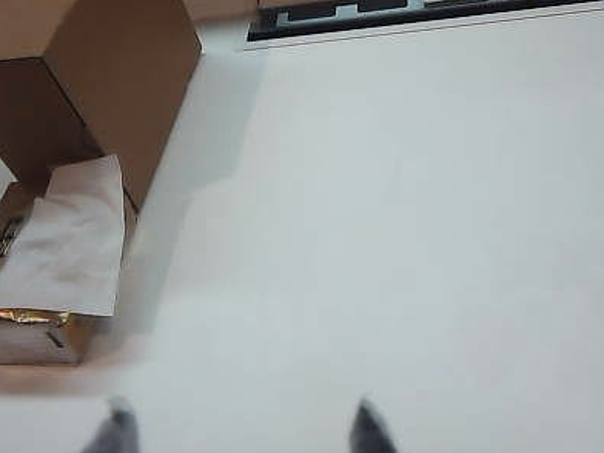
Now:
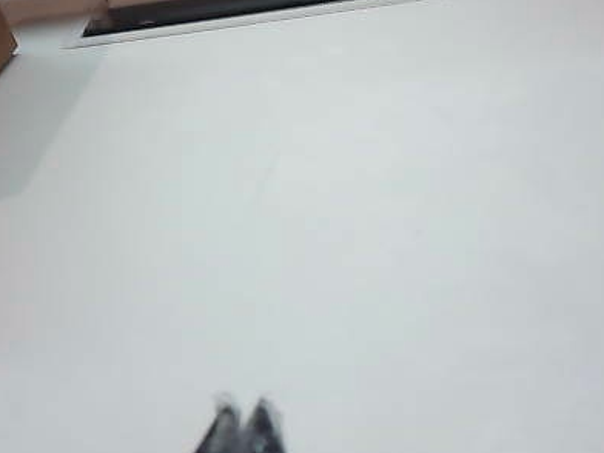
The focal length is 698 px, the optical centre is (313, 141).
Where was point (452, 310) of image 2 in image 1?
[518, 277]
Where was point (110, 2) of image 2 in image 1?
[262, 3]
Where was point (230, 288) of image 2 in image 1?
[380, 253]
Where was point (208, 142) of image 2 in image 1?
[354, 143]
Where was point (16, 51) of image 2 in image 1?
[201, 51]
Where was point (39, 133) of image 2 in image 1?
[234, 127]
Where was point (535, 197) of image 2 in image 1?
[577, 203]
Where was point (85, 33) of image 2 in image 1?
[249, 37]
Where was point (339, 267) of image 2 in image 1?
[448, 243]
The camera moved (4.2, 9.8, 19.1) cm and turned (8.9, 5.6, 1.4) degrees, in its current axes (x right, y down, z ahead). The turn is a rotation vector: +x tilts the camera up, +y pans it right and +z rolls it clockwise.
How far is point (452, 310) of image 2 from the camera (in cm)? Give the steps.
Match in image 1: (518, 277)
Lens distortion: small
Corrected for the turn = (518, 277) rotated by (-8.9, -5.6, -1.4) degrees = (457, 385)
Disparity in y = 385 − 310 = 75 px
Pixels from centre = 385 − 141 = 244 px
Depth = (focal length × move down − pixels from centre × move ahead) ÷ disparity = (698 × 9.8 − 244 × 19.1) ÷ 75 = (6840.4 − 4660.4) ÷ 75 = 2180 ÷ 75 = 29.1 cm
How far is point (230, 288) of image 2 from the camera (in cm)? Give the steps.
Match in image 1: (380, 253)
Lens distortion: small
Corrected for the turn = (380, 253) rotated by (-8.9, -5.6, -1.4) degrees = (317, 366)
Disparity in x = 317 − 230 = 87 px
Pixels from centre = 317 − 313 = 4 px
Depth = (focal length × move right − pixels from centre × move ahead) ÷ disparity = (698 × 4.2 − 4 × 19.1) ÷ 87 = (2931.6 − 76.4) ÷ 87 = 2855.2 ÷ 87 = 32.8 cm
